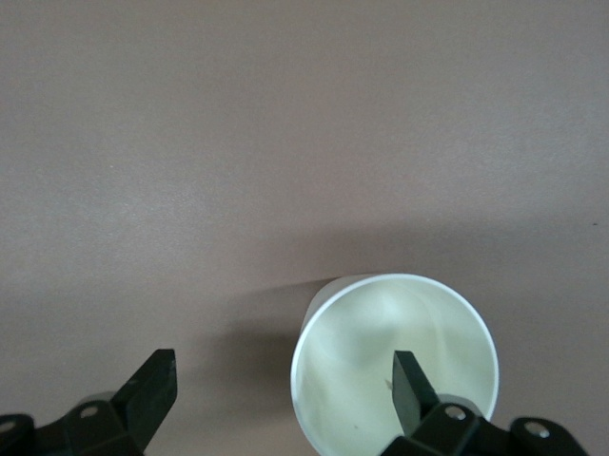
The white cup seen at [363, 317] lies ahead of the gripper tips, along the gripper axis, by 5.3 centimeters.
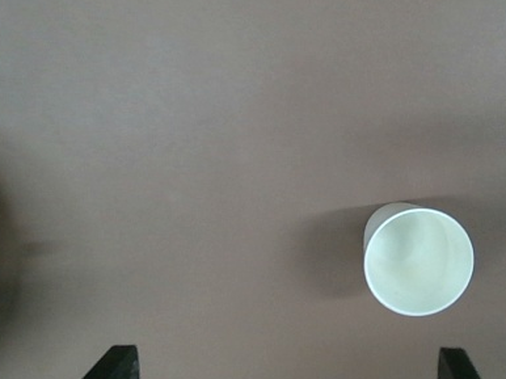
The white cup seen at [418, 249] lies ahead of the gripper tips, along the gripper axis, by 27.2 centimeters.
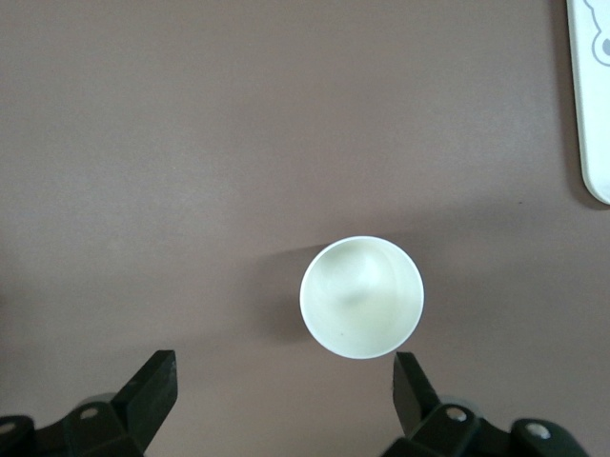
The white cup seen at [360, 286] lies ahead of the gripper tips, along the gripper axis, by 14.9 centimeters.
